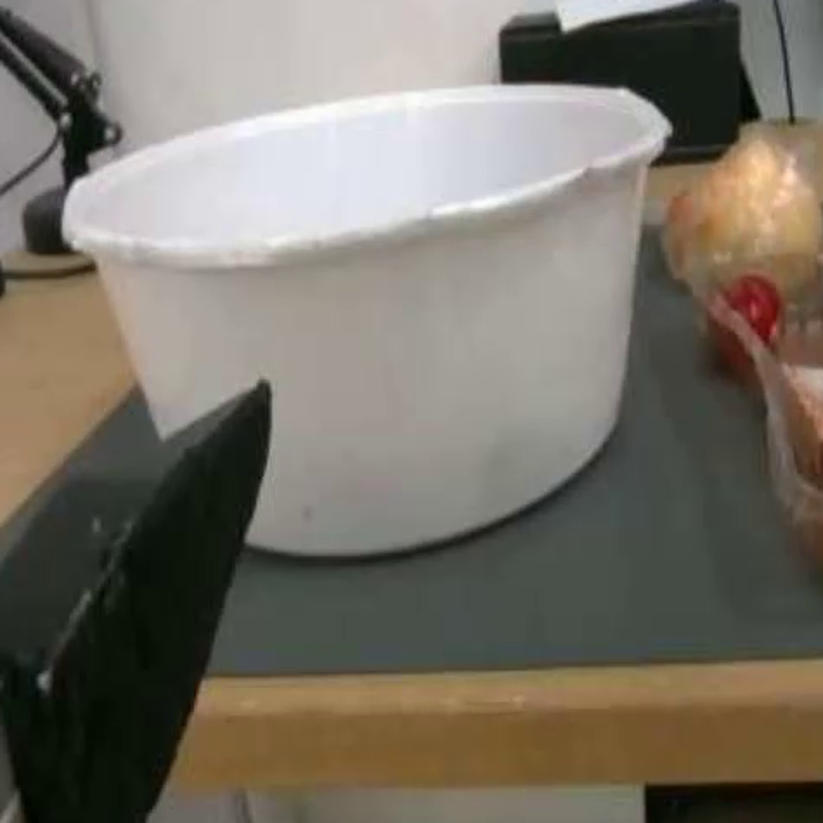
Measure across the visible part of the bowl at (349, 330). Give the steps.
Physical size: about 18.2 cm
Endpoints: (133, 366), (634, 283)
Apparent size = sqrt((634 - 133)^2 + (366 - 283)^2) = 508 px
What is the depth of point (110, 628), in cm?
8.7
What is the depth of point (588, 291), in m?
0.292
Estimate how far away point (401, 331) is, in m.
0.258
